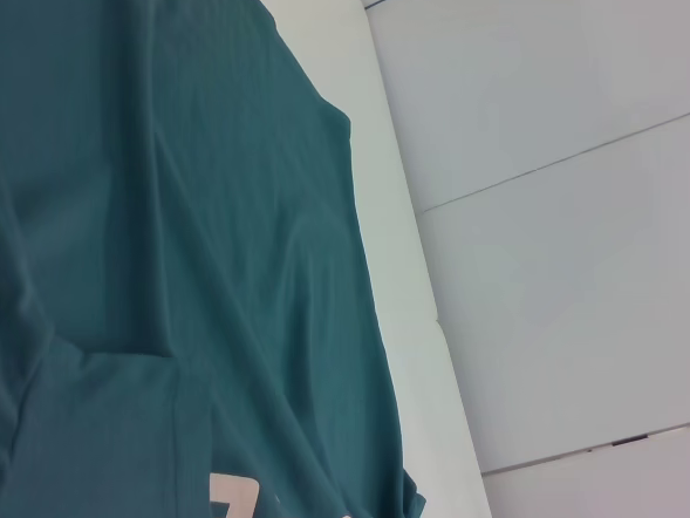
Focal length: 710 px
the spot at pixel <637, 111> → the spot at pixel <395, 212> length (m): 0.358
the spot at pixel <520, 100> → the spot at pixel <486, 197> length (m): 0.153
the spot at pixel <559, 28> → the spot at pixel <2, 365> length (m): 1.001
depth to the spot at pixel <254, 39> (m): 0.590
